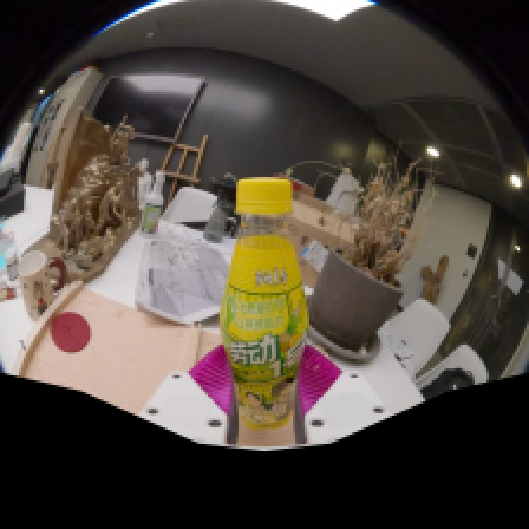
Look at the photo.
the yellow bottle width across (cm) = 4.6
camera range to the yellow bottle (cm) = 10.4
